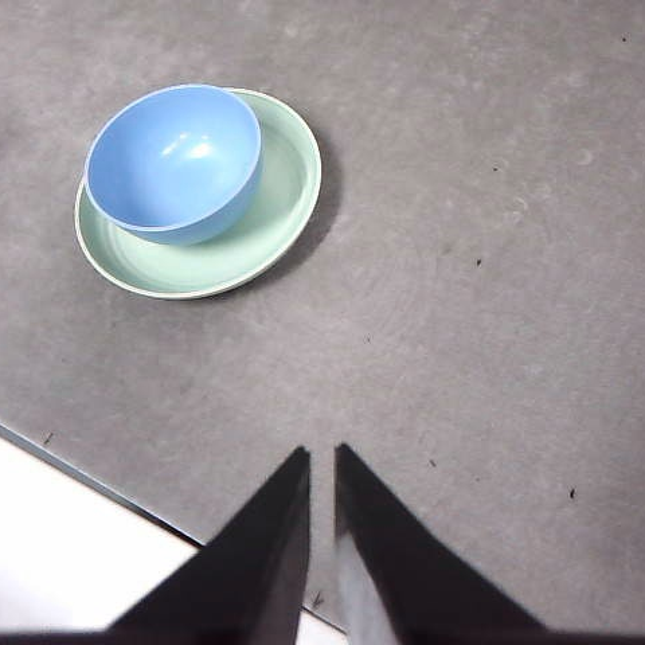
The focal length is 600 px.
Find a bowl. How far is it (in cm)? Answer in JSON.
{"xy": [172, 164], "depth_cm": 49.3}
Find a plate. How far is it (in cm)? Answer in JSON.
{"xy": [218, 265], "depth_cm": 45.3}
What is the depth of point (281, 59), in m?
0.55
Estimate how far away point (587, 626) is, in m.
0.33
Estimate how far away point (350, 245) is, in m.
0.45
